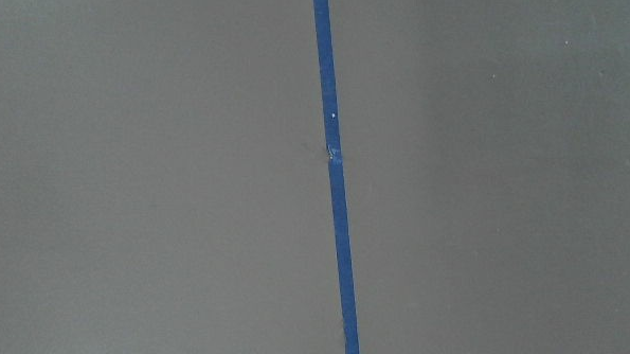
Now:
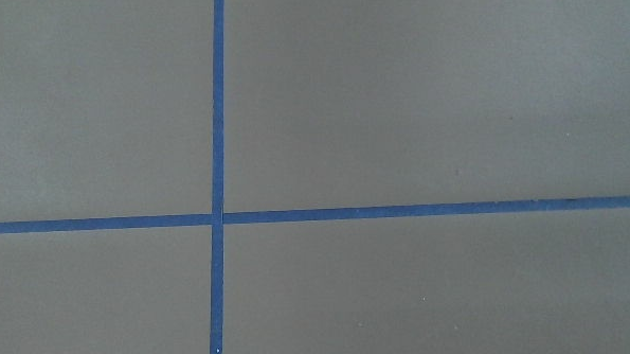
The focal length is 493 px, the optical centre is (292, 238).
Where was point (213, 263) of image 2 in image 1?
[318, 11]
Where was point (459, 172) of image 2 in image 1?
out of view
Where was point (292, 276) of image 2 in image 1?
[414, 22]
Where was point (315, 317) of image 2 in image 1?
[442, 70]
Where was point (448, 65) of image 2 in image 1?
out of view
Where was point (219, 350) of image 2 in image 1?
[335, 114]
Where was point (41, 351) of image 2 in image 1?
[130, 128]
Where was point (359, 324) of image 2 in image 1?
[492, 76]
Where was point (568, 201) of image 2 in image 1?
out of view
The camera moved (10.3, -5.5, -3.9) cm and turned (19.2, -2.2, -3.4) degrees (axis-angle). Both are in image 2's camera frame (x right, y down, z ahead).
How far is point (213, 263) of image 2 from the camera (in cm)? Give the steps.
Match in image 1: (318, 11)
Lens distortion: small
Without the rotation = (318, 11) rotated by (-19.2, 2.2, 3.4) degrees = (342, 192)
Disparity in x = 342 − 213 = 129 px
Pixels from centre = 342 − 292 = 50 px
Depth = (focal length × move right − pixels from centre × move ahead) ÷ disparity = (493 × 10.3 − 50 × (-3.9)) ÷ 129 = (5077.9 − (-195)) ÷ 129 = 5272.9 ÷ 129 = 40.9 cm
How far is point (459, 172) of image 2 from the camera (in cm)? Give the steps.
Match in image 1: out of view, so can't triangulate
Depth ≈ 42.3 cm
